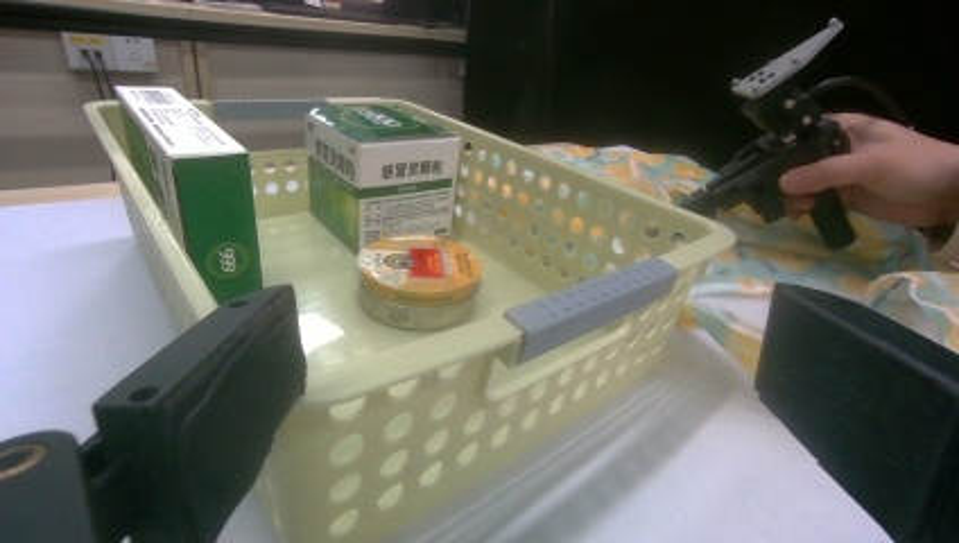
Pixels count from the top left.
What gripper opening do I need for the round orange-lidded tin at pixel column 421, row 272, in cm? 6.5 cm
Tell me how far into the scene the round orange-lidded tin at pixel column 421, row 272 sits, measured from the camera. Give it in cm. 26.8 cm
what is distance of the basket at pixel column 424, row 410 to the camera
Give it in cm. 13.7 cm
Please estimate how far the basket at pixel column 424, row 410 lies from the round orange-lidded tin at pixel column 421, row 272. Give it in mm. 137 mm
